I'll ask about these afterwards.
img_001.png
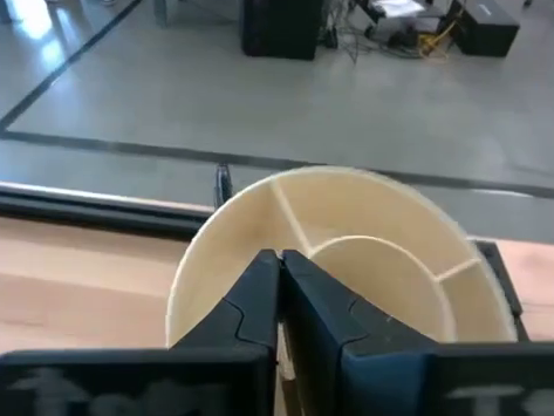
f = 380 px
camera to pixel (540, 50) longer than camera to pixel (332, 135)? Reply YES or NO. YES
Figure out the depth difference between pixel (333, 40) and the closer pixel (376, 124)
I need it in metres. Around 0.54 m
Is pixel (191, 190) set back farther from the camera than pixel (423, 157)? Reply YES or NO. NO
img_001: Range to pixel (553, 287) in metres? Around 0.30 m
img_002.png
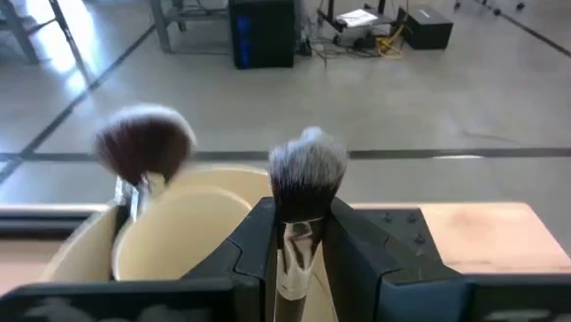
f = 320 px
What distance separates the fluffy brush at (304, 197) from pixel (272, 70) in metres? Around 2.42 m
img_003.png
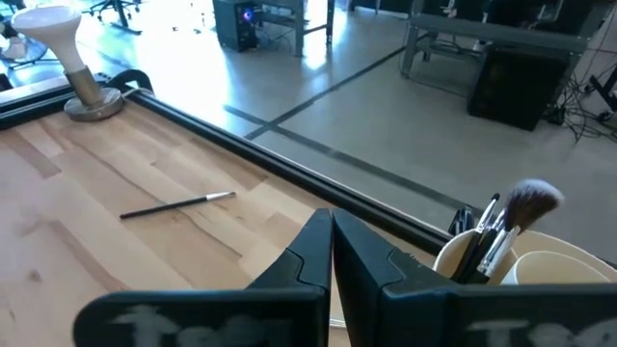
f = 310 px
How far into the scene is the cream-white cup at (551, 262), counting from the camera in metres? Around 0.20 m
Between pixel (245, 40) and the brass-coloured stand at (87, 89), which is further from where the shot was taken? Pixel (245, 40)
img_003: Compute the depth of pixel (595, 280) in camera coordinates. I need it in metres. Around 0.19 m
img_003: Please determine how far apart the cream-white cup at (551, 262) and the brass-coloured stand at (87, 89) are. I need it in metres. Around 0.69 m
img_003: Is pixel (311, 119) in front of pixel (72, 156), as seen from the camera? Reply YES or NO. NO
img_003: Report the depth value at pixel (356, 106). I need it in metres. Around 2.40 m
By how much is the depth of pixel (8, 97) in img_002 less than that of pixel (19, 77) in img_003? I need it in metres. 0.51 m
